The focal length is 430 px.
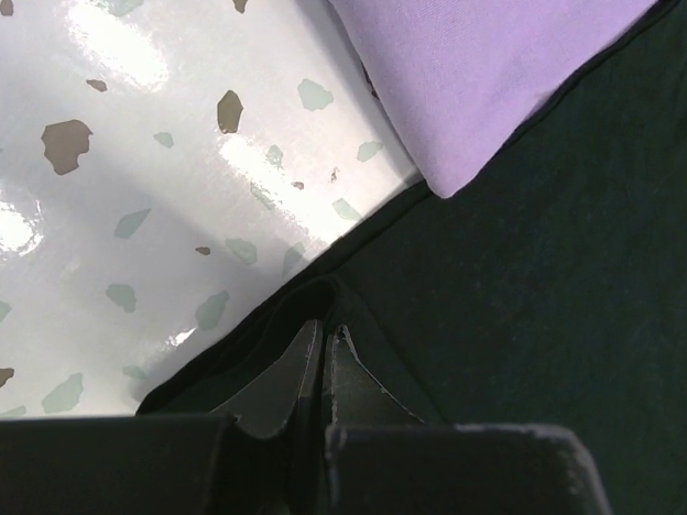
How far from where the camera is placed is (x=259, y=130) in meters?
0.151

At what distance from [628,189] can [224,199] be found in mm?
216

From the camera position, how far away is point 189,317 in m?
0.160

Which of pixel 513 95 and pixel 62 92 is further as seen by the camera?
pixel 513 95

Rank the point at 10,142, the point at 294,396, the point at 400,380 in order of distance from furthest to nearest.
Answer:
the point at 400,380 > the point at 10,142 > the point at 294,396

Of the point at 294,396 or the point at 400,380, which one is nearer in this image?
the point at 294,396

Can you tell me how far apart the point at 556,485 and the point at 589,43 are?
0.193m

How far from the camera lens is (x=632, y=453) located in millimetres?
317

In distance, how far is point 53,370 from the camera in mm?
146

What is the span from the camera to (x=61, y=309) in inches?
5.60

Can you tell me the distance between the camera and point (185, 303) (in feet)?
0.518

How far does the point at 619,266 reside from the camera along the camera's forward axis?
0.816ft

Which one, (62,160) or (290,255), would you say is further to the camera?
(290,255)

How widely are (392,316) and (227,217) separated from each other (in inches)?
3.32

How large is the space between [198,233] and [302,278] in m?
0.043

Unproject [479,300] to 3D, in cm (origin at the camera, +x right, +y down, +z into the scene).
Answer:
(6.7, 2.2, 21.1)

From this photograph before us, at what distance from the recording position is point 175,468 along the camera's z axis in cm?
3.1

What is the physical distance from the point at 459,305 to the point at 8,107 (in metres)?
0.185

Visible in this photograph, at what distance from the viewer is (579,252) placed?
0.231 m

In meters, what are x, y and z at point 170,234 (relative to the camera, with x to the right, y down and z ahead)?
(-0.060, -0.008, 0.149)

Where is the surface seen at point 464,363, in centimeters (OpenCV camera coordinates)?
(6.2, 5.5, 21.9)

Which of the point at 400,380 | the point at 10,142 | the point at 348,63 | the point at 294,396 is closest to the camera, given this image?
the point at 294,396

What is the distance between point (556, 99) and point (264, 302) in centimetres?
15.3
